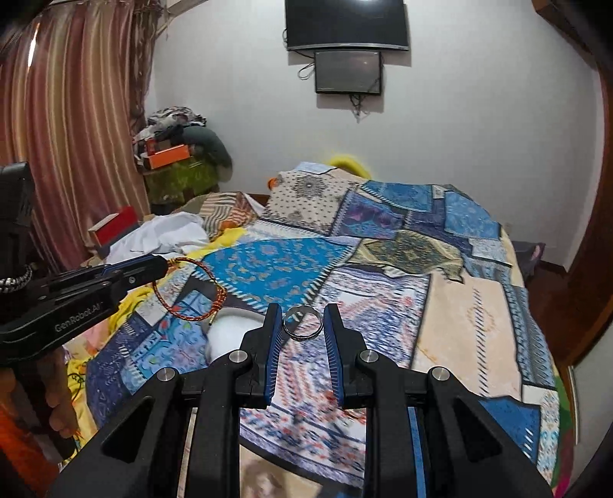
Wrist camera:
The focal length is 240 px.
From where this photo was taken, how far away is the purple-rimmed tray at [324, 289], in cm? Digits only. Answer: can't see any purple-rimmed tray
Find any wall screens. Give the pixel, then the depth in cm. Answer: [348, 71], 102.9 centimeters
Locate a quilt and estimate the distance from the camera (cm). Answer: [479, 318], 26.9 centimeters
